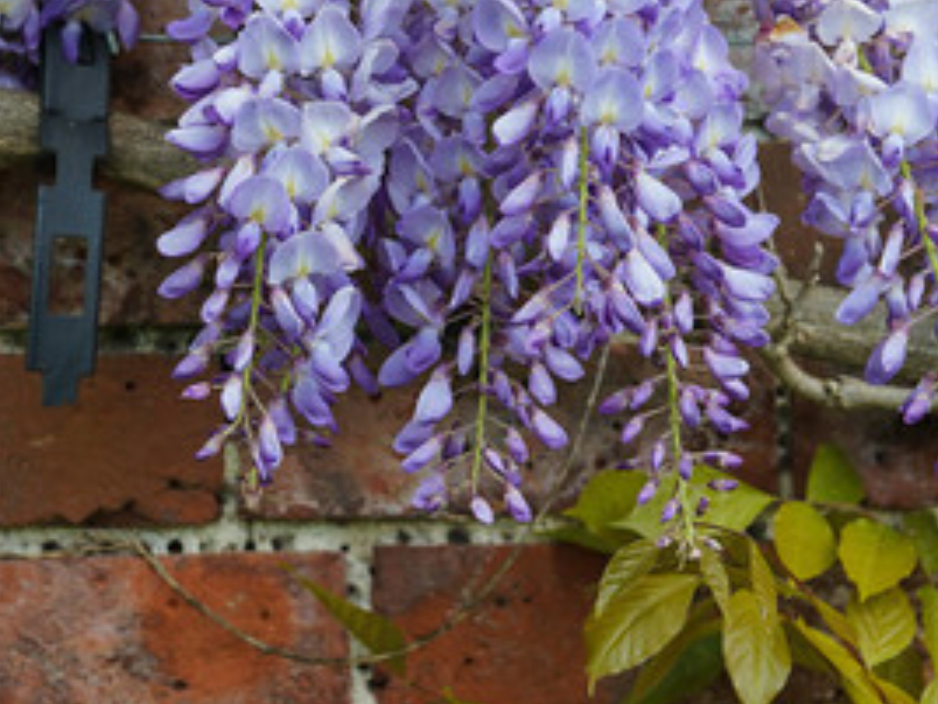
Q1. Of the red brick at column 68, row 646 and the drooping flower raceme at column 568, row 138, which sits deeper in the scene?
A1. The red brick

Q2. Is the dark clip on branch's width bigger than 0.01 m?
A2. Yep

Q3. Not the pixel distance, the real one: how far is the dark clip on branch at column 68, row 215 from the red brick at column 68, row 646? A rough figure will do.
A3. ~0.2 m

